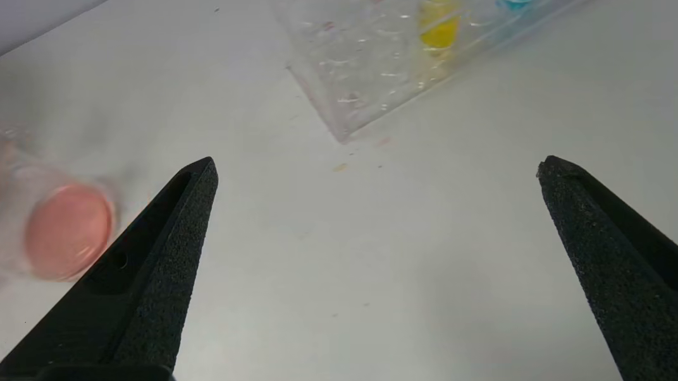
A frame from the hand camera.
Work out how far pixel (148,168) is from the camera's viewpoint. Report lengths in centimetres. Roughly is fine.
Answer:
33
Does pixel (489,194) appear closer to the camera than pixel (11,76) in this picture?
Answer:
yes
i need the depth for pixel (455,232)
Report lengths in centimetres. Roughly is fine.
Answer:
28
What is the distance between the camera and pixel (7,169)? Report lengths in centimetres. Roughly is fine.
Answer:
34
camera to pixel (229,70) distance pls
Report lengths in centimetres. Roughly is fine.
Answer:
35
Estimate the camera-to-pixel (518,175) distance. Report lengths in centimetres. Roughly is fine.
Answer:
29
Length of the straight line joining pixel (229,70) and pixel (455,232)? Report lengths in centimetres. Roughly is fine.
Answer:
23
